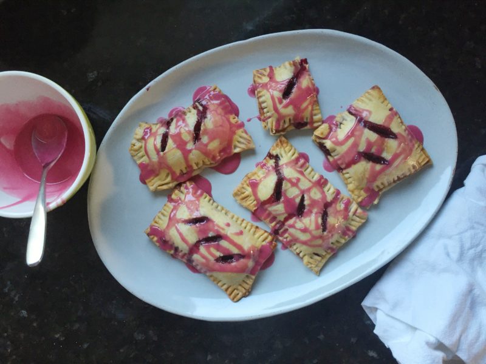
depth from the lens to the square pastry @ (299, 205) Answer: 65cm
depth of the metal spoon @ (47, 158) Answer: 63cm
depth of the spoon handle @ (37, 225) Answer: 59cm
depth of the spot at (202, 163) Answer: 65cm
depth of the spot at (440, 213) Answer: 66cm
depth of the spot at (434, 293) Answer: 64cm
